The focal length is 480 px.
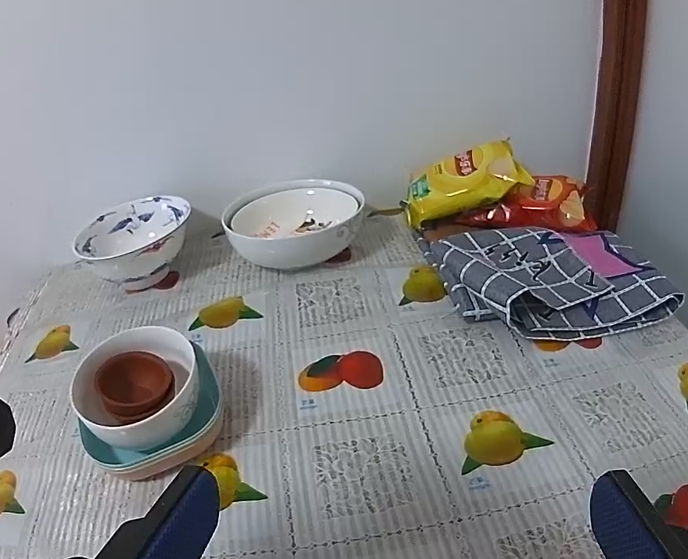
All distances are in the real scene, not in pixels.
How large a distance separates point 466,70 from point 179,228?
0.476 m

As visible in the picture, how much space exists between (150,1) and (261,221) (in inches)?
14.91

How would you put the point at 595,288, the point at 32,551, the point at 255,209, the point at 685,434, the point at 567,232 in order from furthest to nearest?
the point at 255,209, the point at 567,232, the point at 595,288, the point at 685,434, the point at 32,551

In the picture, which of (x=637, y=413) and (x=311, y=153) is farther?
(x=311, y=153)

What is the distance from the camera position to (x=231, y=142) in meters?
0.693

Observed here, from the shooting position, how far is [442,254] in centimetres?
55.7

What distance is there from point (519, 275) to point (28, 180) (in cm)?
75.0

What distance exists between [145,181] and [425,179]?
1.395 ft

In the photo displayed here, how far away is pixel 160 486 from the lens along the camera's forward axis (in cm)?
36.4

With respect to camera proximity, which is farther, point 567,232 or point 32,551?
point 567,232

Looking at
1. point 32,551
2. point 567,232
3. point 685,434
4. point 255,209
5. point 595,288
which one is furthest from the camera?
point 255,209

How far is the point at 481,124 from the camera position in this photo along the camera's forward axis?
0.728 metres

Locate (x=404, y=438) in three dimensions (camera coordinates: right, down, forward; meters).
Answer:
(0.050, 0.135, 0.392)

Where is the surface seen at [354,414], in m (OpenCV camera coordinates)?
(0.008, 0.121, 0.422)

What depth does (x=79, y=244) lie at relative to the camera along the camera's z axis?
0.614 meters

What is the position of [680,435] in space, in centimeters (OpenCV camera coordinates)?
(30.8, 13.7, 34.7)

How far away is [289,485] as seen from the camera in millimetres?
360

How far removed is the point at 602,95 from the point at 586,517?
2.259 ft

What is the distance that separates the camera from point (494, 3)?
625mm

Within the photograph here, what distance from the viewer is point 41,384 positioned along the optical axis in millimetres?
484

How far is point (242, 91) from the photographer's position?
658mm

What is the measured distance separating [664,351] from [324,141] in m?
0.548

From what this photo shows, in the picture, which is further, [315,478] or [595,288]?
[595,288]
